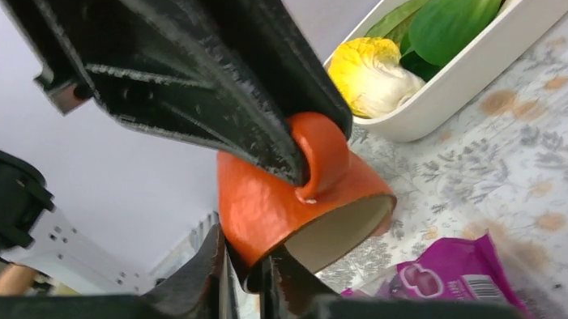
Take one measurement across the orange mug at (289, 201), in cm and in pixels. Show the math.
Physical span ≈ 5.2 cm
Endpoints: (225, 233), (366, 163)
Span in the image = √((366 - 225)² + (233 - 163)²) = 157 px
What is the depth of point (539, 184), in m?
0.34
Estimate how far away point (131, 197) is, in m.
0.78
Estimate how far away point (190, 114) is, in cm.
11.9
